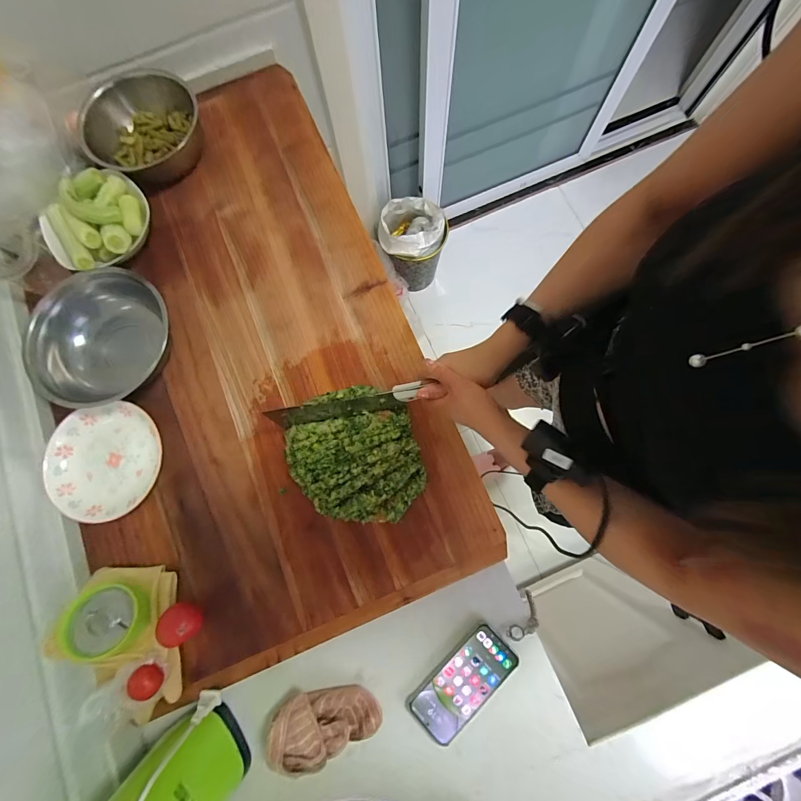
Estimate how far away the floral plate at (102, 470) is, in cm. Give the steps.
Opposite edges: (105, 404), (105, 523)
Real size across the line of sight ≈ 18.2 cm
Size in the image = 523 - 404 = 119 px
Focal length ≈ 350 px
Distance from the camera = focal length * real size / size in the image = 350 * 18.2 / 119 = 53.5 cm
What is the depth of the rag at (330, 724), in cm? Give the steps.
Opposite edges: (267, 764), (373, 694)
Real size across the line of sight ≈ 17.3 cm
Size in the image = sqrt((373 - 267)^2 + (764 - 694)^2) = 127 px
Distance from the camera = focal length * real size / size in the image = 350 * 17.3 / 127 = 47.7 cm
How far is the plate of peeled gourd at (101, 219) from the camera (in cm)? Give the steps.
Opposite edges: (38, 219), (150, 219)
Real size across the line of sight ≈ 18.2 cm
Size in the image = 150 - 38 = 112 px
Distance from the camera = focal length * real size / size in the image = 350 * 18.2 / 112 = 56.9 cm
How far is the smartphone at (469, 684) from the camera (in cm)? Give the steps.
Opposite edges: (505, 642), (423, 729)
Real size across the line of sight ≈ 17.0 cm
Size in the image = sqrt((505 - 423)^2 + (729 - 642)^2) = 120 px
Distance from the camera = focal length * real size / size in the image = 350 * 17.0 / 120 = 49.6 cm
